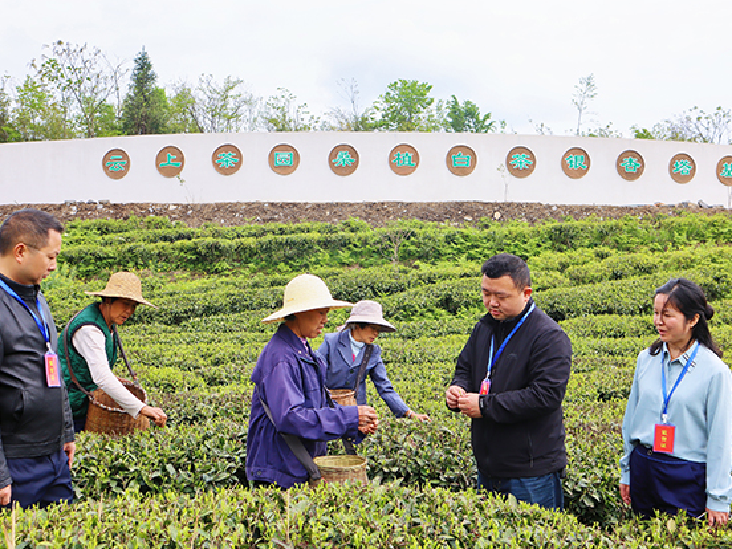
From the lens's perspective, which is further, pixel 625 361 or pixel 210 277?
pixel 210 277

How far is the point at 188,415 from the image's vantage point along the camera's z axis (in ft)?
15.6

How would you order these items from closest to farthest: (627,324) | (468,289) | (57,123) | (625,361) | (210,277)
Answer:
(625,361), (627,324), (468,289), (210,277), (57,123)

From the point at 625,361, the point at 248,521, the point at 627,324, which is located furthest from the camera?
the point at 627,324

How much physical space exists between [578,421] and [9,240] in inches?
163

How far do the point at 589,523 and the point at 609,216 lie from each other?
16.6 metres

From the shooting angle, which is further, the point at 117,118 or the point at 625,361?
the point at 117,118

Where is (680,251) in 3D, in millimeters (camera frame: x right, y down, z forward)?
(7605, -553, 14522)

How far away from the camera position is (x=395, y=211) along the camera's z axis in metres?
18.3

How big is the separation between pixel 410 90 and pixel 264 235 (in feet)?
84.1

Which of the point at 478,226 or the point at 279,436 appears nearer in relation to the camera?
the point at 279,436

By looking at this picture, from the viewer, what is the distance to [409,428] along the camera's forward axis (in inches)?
161

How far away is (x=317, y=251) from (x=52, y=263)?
12.9m

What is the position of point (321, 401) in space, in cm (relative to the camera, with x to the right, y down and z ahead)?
(-21, 60, 279)

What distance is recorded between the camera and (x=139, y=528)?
203 cm

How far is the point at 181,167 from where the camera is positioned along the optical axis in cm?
1881

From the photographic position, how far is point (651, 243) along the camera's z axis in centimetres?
1628

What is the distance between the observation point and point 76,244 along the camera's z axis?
16.2m

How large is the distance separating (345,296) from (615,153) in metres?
11.8

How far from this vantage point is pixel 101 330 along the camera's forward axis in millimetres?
3405

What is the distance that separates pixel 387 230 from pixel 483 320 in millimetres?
12925

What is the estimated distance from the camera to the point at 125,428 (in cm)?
359

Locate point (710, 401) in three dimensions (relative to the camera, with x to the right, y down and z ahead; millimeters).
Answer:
(1525, 563, 2649)
